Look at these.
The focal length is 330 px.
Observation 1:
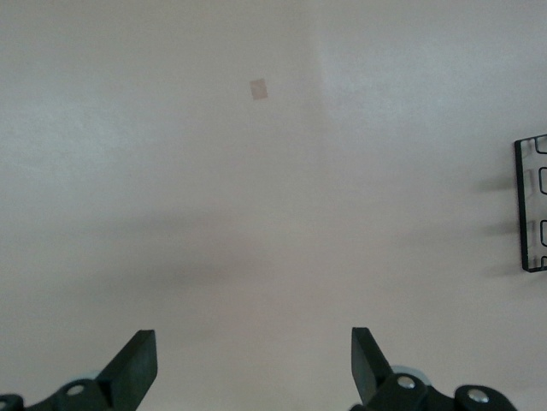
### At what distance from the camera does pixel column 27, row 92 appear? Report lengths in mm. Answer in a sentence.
In this image, the depth of pixel column 27, row 92 is roughly 524 mm.

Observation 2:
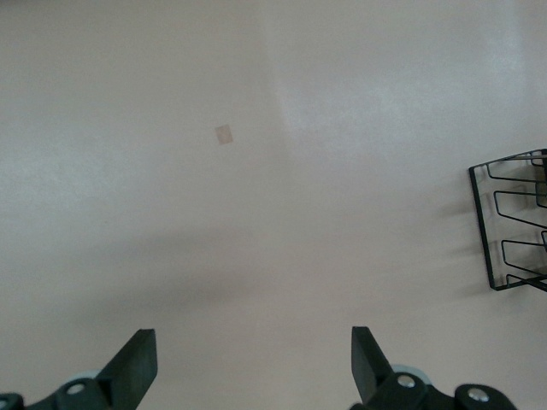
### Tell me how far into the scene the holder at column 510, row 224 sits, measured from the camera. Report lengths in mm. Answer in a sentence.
The holder at column 510, row 224 appears at a camera distance of 576 mm.

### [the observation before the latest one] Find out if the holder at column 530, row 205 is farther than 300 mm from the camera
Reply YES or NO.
YES.

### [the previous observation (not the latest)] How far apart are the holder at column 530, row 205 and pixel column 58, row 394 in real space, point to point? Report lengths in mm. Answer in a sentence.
The segment joining the holder at column 530, row 205 and pixel column 58, row 394 has a length of 668 mm.

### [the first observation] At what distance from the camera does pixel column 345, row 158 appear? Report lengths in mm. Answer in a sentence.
The estimated depth of pixel column 345, row 158 from the camera is 538 mm.

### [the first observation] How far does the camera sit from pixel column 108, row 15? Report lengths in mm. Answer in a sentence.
The distance between the camera and pixel column 108, row 15 comes out to 502 mm.

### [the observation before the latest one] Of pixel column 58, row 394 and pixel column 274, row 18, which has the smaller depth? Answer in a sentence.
Comparing pixel column 58, row 394 and pixel column 274, row 18, the smaller distance from the camera belongs to pixel column 58, row 394.

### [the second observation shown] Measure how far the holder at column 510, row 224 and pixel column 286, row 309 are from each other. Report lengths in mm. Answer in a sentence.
The vector from the holder at column 510, row 224 to pixel column 286, row 309 has a length of 423 mm.

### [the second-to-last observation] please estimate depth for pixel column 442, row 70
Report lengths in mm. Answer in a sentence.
Pixel column 442, row 70 is at a depth of 512 mm.

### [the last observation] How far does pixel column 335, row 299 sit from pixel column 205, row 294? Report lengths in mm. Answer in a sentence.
The estimated distance from pixel column 335, row 299 to pixel column 205, row 294 is 230 mm.

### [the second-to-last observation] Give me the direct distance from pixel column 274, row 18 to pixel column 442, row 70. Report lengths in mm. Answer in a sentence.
A string stretched from pixel column 274, row 18 to pixel column 442, row 70 would measure 272 mm.

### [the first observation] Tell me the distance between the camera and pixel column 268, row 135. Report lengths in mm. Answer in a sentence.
Pixel column 268, row 135 has a depth from the camera of 532 mm.

